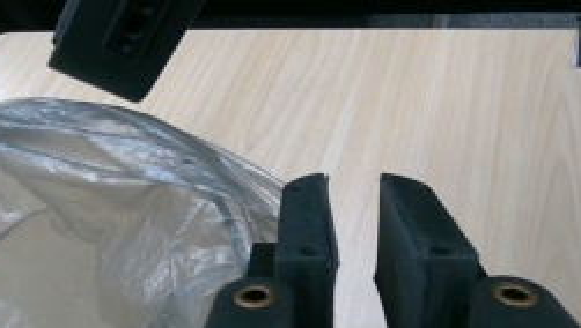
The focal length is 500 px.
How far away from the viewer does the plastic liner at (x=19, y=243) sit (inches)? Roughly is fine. 6
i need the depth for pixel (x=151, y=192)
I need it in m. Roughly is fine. 0.14
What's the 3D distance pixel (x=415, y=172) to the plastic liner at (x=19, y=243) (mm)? 211
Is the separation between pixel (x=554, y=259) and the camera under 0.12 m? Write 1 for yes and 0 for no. 0
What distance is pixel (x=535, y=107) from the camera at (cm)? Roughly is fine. 30
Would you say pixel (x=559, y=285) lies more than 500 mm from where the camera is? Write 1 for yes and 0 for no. 0
